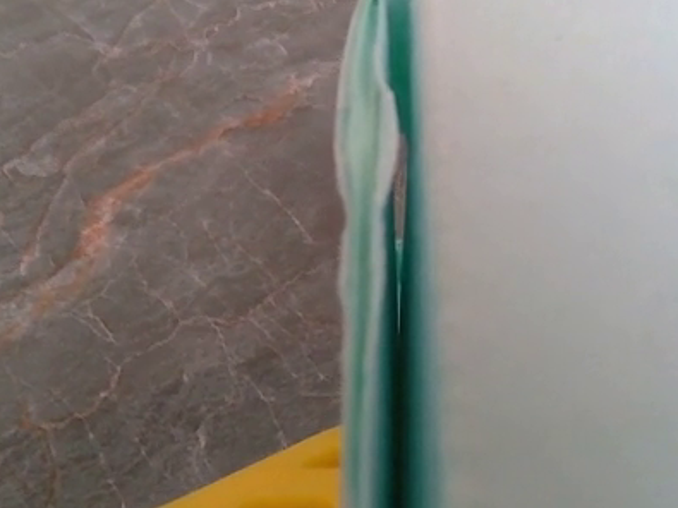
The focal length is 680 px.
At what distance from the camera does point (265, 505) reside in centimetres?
7.2

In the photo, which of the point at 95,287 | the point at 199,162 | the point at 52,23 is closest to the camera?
the point at 95,287

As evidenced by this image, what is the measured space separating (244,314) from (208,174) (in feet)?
0.149

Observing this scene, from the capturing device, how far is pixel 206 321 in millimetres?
174

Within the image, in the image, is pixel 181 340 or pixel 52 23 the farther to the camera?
pixel 52 23

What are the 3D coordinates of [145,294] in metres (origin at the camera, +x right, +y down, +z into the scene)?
(-0.049, 0.010, 0.177)

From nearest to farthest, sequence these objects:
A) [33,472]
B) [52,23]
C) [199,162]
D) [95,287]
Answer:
[33,472], [95,287], [199,162], [52,23]

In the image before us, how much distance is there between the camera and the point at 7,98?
20.3 centimetres

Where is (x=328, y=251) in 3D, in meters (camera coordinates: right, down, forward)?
(-0.003, -0.001, 0.188)

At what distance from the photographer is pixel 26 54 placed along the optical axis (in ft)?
0.695

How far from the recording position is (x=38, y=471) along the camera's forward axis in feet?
0.505

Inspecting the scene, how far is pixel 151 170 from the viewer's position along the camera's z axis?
195 mm

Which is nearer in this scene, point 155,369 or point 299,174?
point 155,369

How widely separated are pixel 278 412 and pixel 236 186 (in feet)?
0.218

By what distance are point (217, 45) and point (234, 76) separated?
15mm

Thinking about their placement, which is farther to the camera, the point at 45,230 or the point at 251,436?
the point at 45,230

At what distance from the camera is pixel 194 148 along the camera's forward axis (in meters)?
0.201

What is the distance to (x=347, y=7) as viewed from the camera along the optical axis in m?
0.238

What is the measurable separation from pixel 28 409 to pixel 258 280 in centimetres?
6.0

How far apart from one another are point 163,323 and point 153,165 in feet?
0.161

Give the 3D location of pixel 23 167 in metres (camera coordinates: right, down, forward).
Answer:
(-0.086, -0.024, 0.191)

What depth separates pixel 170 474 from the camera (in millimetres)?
156
